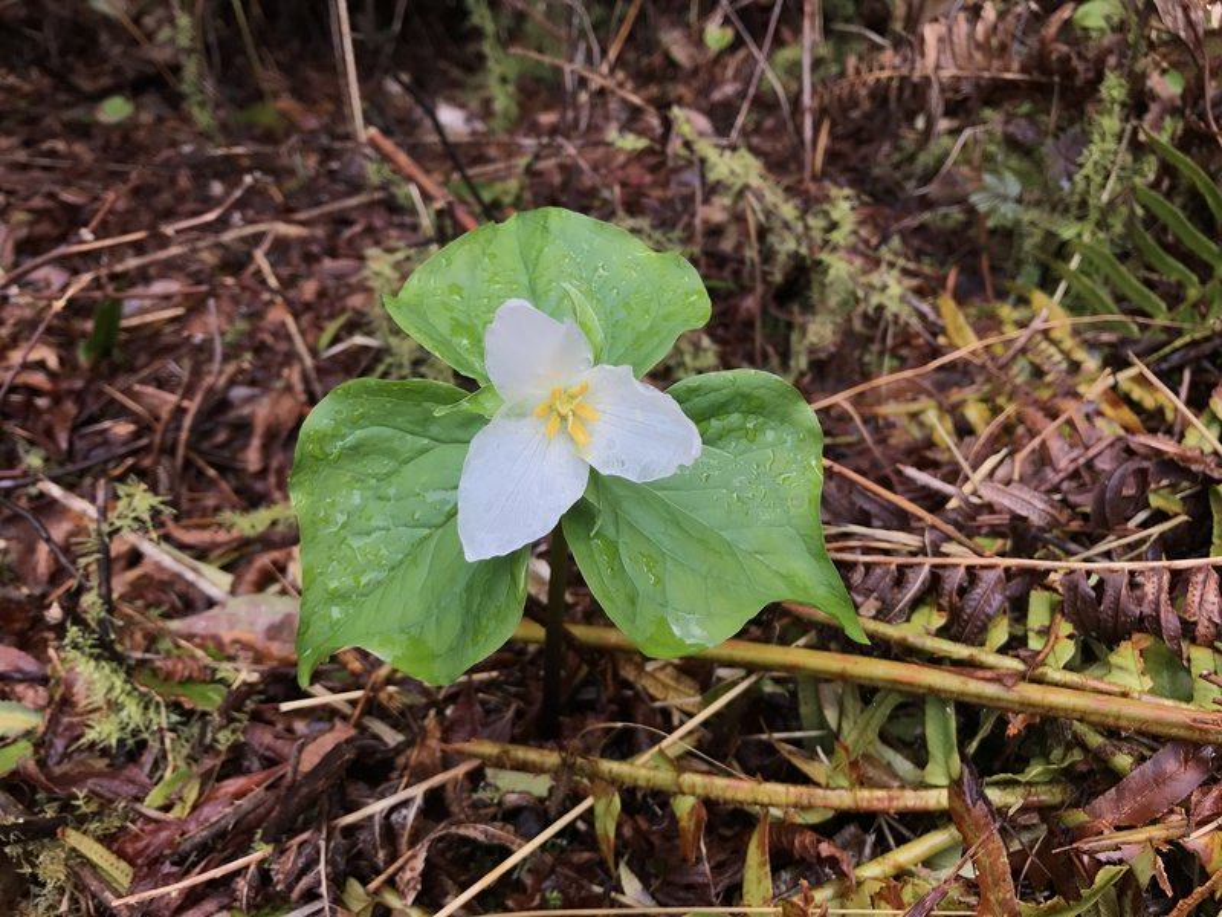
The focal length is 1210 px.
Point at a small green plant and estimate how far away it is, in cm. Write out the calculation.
Position in the image: (552, 462)
Edges: (290, 489), (817, 434)
Span in pixels = √((817 − 290)² + (489 − 434)²) = 530 px
Physical span ≈ 20.4 cm
Depth = focal length × physical span ÷ span in pixels = 1210 × 20.4 ÷ 530 = 46.6 cm
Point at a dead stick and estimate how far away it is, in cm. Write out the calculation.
Position in the image: (746, 784)
Edges: (443, 748), (1062, 803)
Span in pixels = √((1062 − 443)² + (803 − 748)²) = 621 px
Physical span ≈ 25.6 cm
Depth = focal length × physical span ÷ span in pixels = 1210 × 25.6 ÷ 621 = 49.9 cm
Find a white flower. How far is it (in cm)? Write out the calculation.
Position in the image: (556, 431)
Edges: (462, 541), (617, 367)
Span in pixels = √((617 − 462)² + (541 − 367)²) = 233 px
Physical span ≈ 8.4 cm
Depth = focal length × physical span ÷ span in pixels = 1210 × 8.4 ÷ 233 = 43.6 cm
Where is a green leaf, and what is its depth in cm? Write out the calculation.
Position in the image: (555, 288)
Edges: (387, 297), (707, 294)
Span in pixels = √((707 − 387)² + (297 − 294)²) = 320 px
Physical span ≈ 13.0 cm
Depth = focal length × physical span ÷ span in pixels = 1210 × 13.0 ÷ 320 = 49.2 cm
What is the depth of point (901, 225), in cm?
76.9
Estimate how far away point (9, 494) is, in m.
0.640
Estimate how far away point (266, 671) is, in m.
0.568
